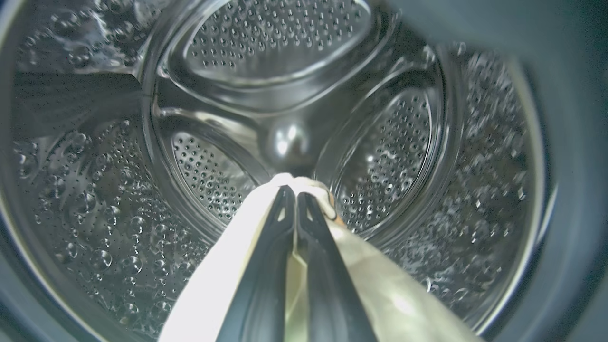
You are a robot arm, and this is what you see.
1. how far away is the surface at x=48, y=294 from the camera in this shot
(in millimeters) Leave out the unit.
166
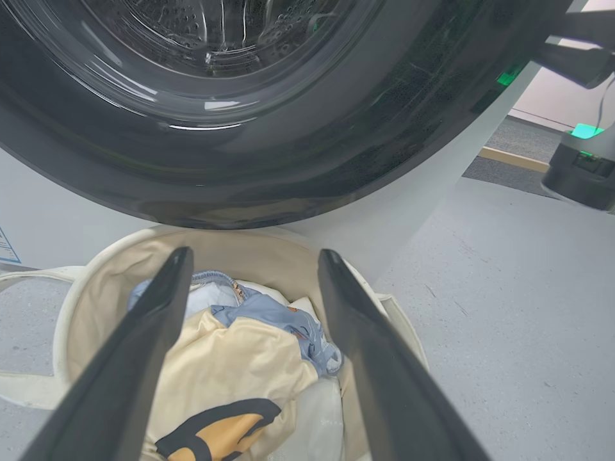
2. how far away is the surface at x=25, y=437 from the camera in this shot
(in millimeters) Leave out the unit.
309
